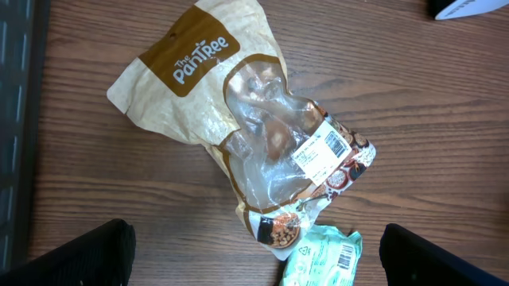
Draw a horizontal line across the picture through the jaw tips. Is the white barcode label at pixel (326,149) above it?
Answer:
yes
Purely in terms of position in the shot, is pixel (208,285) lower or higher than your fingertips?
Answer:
lower
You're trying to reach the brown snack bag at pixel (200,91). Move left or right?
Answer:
left
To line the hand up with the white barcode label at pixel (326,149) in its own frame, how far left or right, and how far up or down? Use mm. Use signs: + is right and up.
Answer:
(64, -35)
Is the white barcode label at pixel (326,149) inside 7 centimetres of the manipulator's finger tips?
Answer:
no
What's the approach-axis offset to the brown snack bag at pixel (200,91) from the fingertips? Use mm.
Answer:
125
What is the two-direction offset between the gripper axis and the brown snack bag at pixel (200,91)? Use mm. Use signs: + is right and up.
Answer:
(-41, 20)
